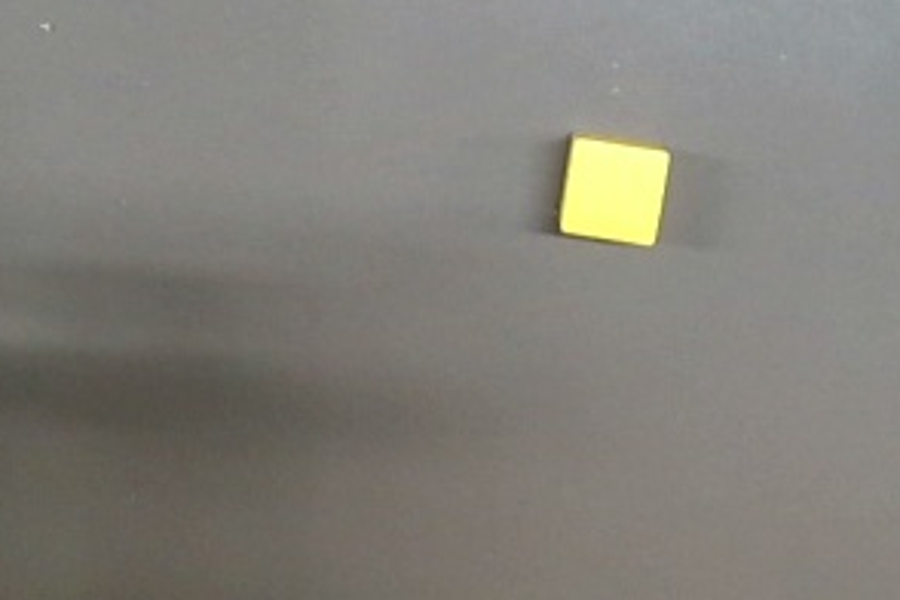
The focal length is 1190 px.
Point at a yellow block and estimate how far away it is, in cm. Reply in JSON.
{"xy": [616, 179], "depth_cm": 61.4}
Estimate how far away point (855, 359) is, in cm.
67.4
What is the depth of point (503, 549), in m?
0.701
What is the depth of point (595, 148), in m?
0.613
